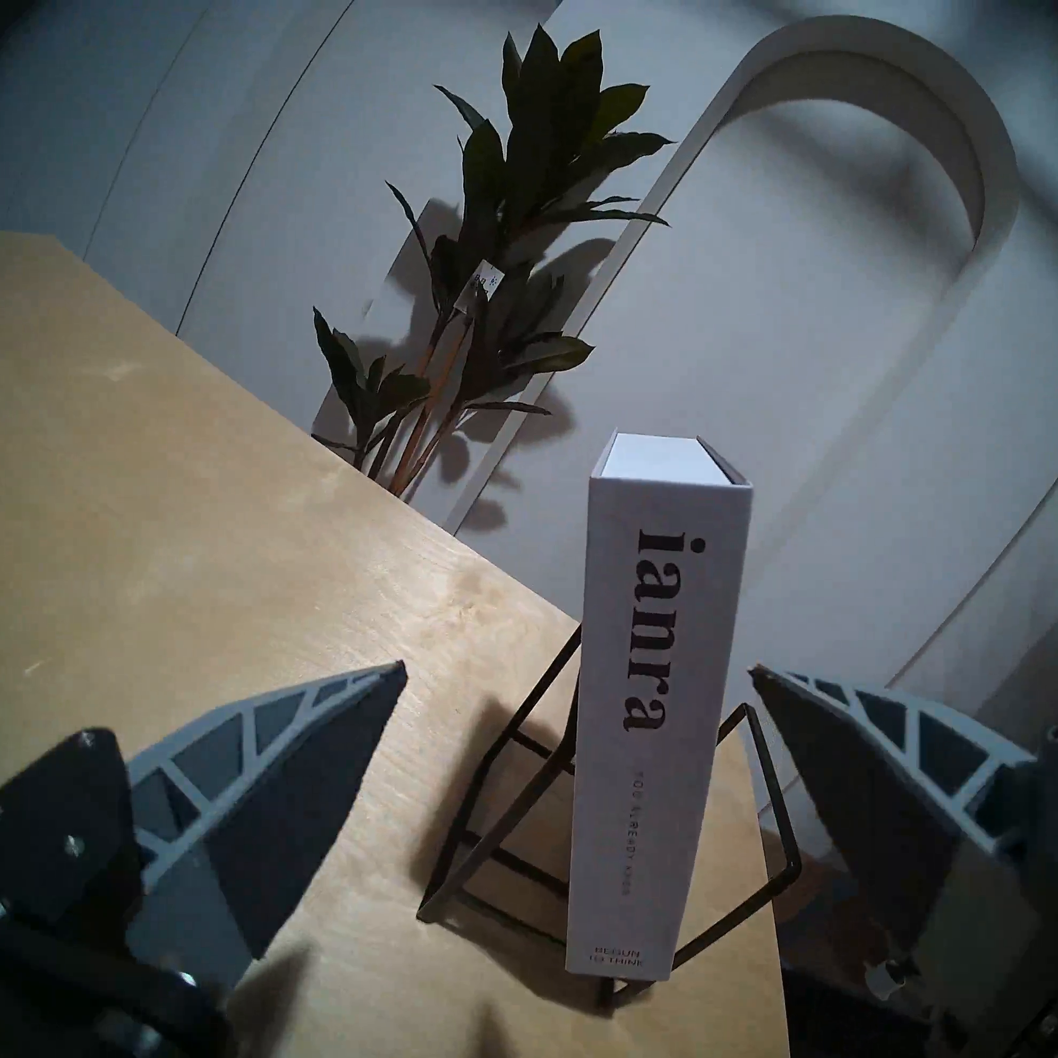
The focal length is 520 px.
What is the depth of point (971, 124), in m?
1.135
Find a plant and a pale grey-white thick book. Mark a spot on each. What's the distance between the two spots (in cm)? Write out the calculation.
Plant: pixel (523, 189), depth ≈ 102.3 cm
Pale grey-white thick book: pixel (670, 505), depth ≈ 14.4 cm
Difference across the image ≈ 71.5 cm
Depth difference = 102.3 - 14.4 = 87.9 cm
Total distance = √(difference across the image² + depth difference²) = √(71.5² + 87.9²) = 113.3 cm
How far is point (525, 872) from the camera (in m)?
0.278
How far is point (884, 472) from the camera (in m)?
1.271
